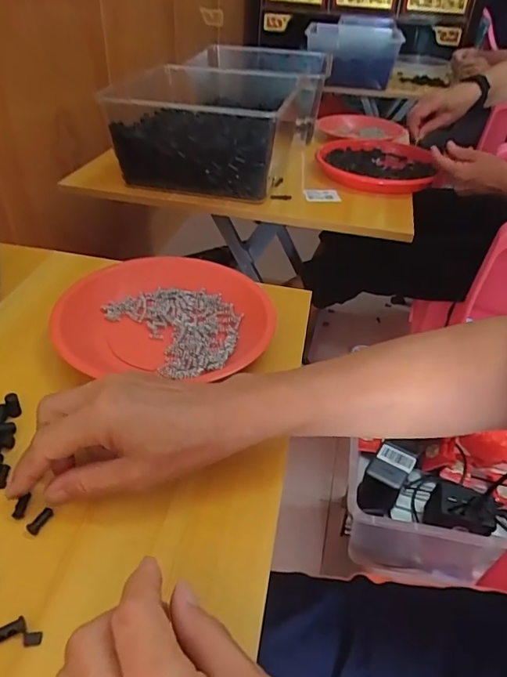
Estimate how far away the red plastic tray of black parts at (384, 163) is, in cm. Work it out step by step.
Edges: (318, 164), (437, 167)
Actual span ≈ 22.8 cm
Span in the image = √((437 - 318)² + (167 - 164)²) = 119 px
Focal length ≈ 480 px
Depth = focal length · actual span / span in the image = 480 · 22.8 / 119 = 92.0 cm
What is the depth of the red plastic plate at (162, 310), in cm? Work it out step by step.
Edges: (50, 315), (276, 321)
Actual span ≈ 21.8 cm
Span in the image = √((276 - 50)² + (321 - 315)²) = 226 px
Depth = focal length · actual span / span in the image = 480 · 21.8 / 226 = 46.3 cm
